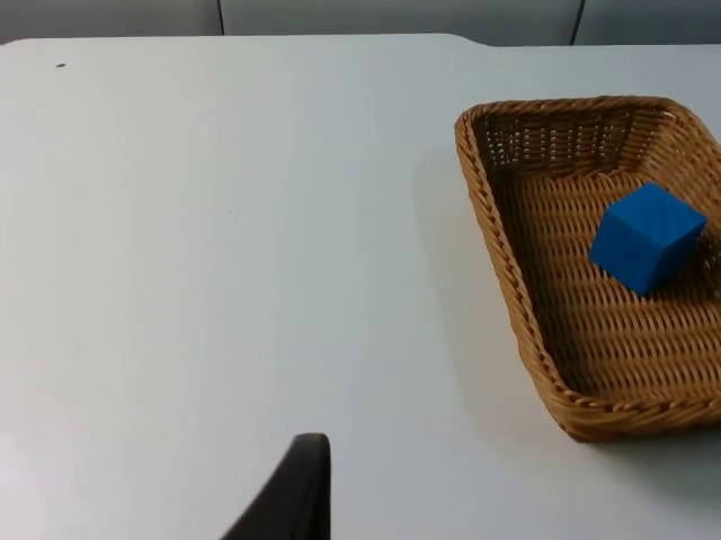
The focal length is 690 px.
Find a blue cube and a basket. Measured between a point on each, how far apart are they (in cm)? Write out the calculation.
Blue cube: at (647, 237), depth ≈ 46.7 cm
Basket: at (505, 261), depth ≈ 45.1 cm
Gap across the image ≈ 9.9 cm
Depth gap = 46.7 - 45.1 = 1.6 cm
Distance = √(gap across the image² + depth gap²) = √(9.9² + 1.6²) = 10.0 cm
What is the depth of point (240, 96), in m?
0.676
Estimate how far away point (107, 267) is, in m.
0.523
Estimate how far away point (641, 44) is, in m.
0.817
